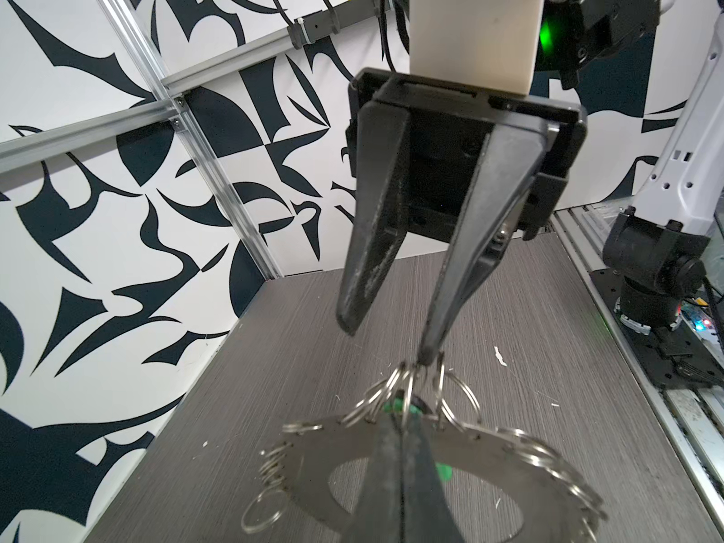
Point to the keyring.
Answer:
[474,449]

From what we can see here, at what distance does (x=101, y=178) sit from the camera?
0.560 metres

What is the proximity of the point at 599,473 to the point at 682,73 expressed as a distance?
625mm

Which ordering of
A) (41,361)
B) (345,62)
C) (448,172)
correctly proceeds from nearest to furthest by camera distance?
(448,172) < (41,361) < (345,62)

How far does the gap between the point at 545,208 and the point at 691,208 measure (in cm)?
28.0

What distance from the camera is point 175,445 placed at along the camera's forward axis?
1.719 ft

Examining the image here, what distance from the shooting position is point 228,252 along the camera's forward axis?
78.9cm

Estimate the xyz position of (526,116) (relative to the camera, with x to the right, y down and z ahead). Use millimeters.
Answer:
(64, -57, 108)

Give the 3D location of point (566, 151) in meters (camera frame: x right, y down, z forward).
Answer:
(0.086, -0.047, 0.116)

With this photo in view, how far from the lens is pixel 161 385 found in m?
0.607

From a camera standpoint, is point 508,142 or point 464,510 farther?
point 464,510

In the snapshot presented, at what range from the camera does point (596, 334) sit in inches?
15.19

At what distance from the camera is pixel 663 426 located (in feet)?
0.949

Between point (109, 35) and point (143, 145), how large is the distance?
17.9 centimetres

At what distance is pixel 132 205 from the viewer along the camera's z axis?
60.0 centimetres

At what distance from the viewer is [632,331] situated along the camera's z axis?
1.174ft

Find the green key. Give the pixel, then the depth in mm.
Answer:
[394, 407], 94 mm

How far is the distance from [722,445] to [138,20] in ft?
3.397

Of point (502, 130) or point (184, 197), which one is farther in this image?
point (184, 197)
